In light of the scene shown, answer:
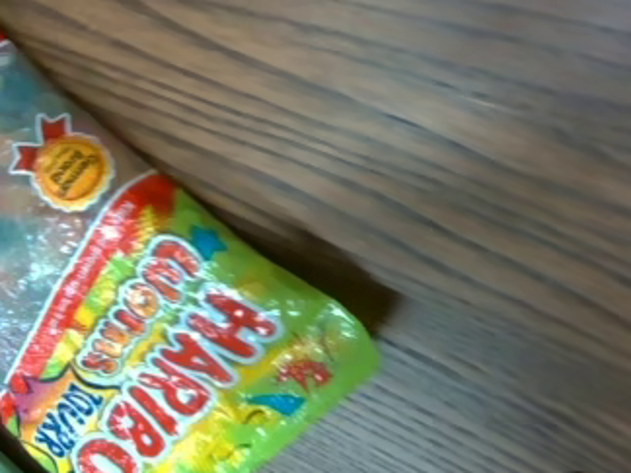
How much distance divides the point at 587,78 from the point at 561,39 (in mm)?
11

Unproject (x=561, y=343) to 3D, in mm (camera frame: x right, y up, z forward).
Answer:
(68, -30, 184)

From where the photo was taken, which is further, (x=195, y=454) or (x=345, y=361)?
(x=195, y=454)

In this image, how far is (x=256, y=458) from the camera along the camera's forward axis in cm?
21.3

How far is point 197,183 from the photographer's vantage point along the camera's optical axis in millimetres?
202

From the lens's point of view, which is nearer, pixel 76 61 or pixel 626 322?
pixel 626 322

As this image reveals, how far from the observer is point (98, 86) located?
0.202 metres

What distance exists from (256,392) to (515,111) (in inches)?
4.38

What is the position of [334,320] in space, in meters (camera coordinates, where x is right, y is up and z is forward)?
(0.005, -0.025, 0.185)

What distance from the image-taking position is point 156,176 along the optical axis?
7.63 inches

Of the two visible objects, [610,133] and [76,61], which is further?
[76,61]

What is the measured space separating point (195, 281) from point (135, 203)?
0.029 metres

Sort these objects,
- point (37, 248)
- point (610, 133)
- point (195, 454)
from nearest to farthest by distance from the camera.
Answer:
1. point (610, 133)
2. point (37, 248)
3. point (195, 454)

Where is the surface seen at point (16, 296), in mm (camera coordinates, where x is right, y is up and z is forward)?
(-98, -20, 196)

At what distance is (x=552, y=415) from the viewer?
19.0 cm

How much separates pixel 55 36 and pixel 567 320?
17.9cm

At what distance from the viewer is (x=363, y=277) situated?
0.194 metres

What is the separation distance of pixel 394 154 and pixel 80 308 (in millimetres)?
108

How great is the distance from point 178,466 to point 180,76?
0.437 feet

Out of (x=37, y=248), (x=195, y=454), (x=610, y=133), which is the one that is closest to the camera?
(x=610, y=133)

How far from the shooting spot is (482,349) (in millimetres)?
190

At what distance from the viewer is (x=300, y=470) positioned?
0.219 meters

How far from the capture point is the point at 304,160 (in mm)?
190
